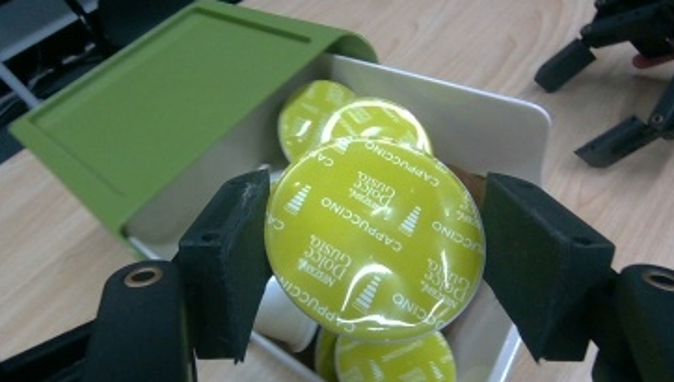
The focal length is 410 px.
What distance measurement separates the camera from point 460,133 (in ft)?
0.629

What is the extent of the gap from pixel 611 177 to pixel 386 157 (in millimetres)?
240

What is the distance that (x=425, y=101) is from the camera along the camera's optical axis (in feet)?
0.627

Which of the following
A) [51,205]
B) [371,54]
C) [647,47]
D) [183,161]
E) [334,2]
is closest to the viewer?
[183,161]

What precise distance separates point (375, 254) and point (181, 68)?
0.176 m

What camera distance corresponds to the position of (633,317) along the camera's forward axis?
60 mm

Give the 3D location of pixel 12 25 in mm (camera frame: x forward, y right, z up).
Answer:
(1450, -1170, 597)

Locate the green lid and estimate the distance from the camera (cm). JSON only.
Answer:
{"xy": [166, 107], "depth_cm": 19.4}

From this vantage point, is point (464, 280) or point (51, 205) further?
point (51, 205)

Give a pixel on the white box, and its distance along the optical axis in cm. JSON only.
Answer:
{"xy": [501, 125], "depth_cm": 17.7}

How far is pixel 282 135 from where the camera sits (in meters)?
0.206

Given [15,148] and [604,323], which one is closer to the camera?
[604,323]

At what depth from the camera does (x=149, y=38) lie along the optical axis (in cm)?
24.1

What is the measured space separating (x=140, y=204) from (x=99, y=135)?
61 mm

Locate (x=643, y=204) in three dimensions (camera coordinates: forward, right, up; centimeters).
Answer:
(24.7, 19.0, -0.8)

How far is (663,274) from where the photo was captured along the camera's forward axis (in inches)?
2.58

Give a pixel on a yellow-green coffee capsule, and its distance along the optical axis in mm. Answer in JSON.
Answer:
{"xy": [375, 237], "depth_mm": 86}

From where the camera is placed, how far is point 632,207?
24.7 cm

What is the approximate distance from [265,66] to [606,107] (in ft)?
0.848

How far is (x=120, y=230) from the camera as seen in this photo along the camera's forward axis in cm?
15.0
